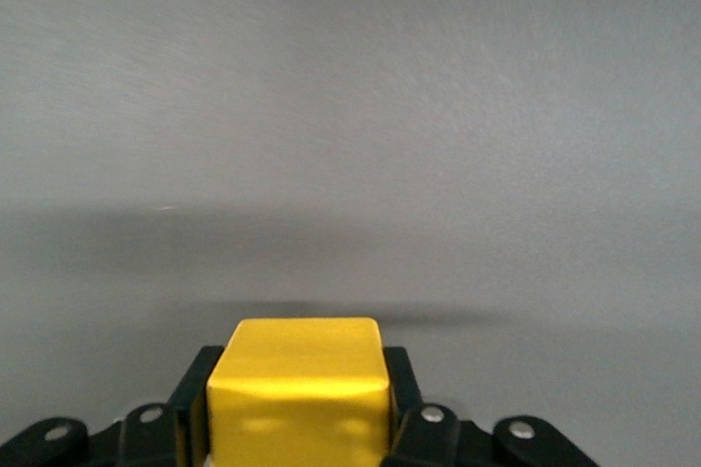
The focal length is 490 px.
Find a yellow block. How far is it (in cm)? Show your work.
Position in the image: (298, 386)
Edge pixels: (209, 411), (388, 411)
Span in pixels = 388 - 209 = 179 px
Actual span ≈ 4.7 cm
Distance = focal length × actual span / span in pixels = 490 × 4.7 / 179 = 12.9 cm
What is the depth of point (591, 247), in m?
0.219
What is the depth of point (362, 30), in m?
0.208
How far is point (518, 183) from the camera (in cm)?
21.6
